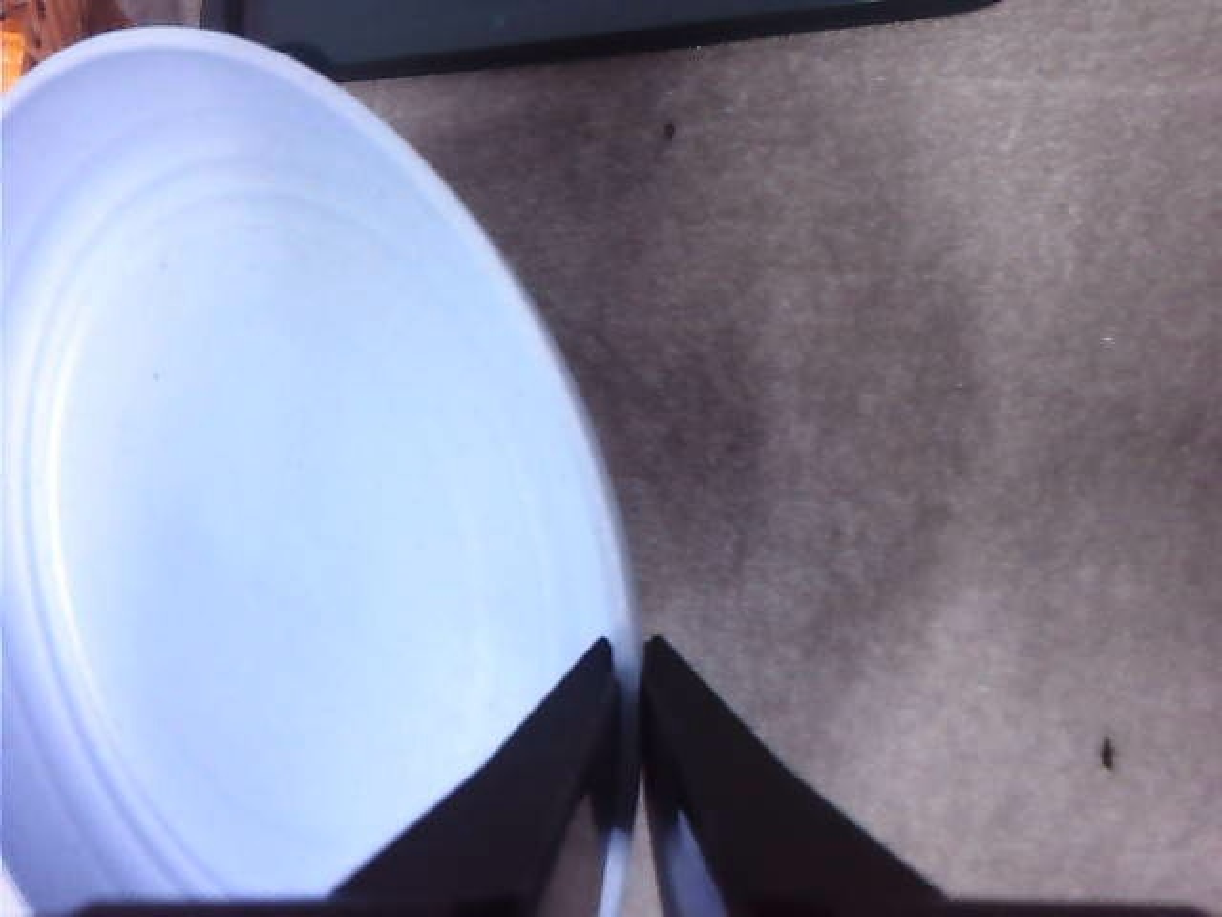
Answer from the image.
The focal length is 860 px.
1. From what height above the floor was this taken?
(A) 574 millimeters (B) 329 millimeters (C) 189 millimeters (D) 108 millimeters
(C)
